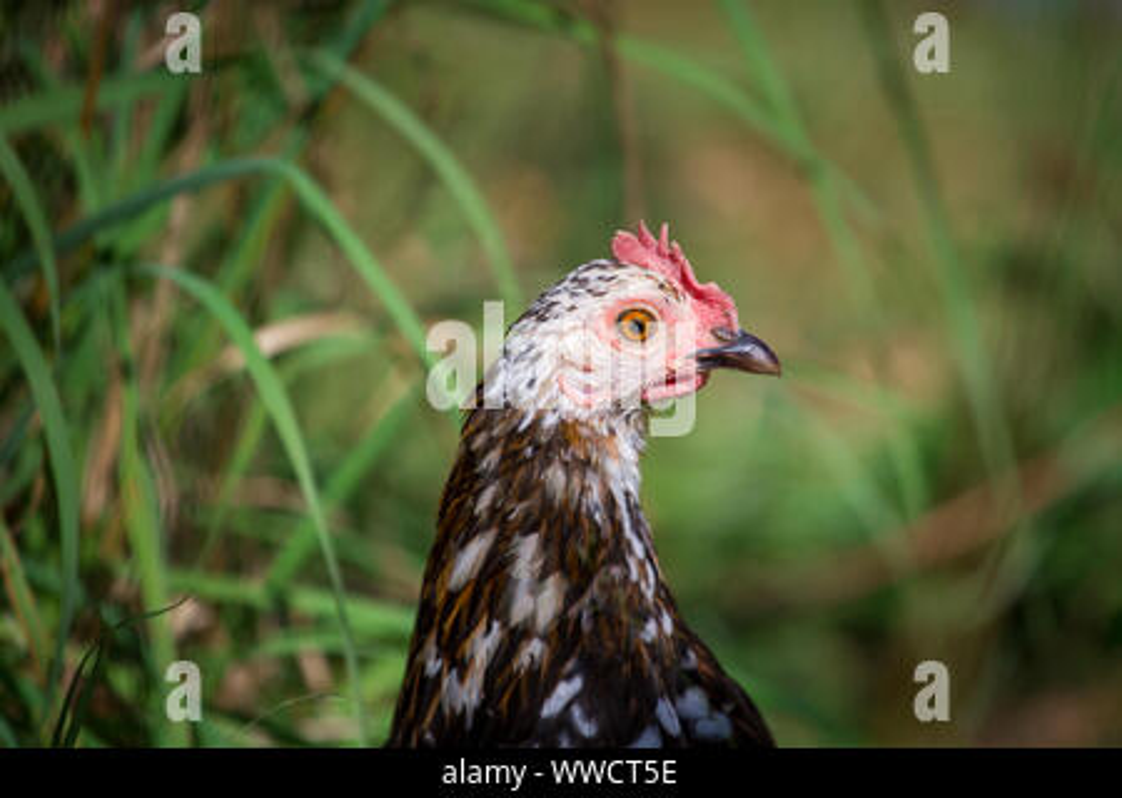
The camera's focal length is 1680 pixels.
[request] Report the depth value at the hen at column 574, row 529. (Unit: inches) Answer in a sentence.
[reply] The hen at column 574, row 529 lies at roughly 18.2 in from the camera.
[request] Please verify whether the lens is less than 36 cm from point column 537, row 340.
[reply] No.
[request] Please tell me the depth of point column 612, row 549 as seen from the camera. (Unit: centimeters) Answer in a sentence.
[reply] The camera is separated from point column 612, row 549 by 46.4 cm.
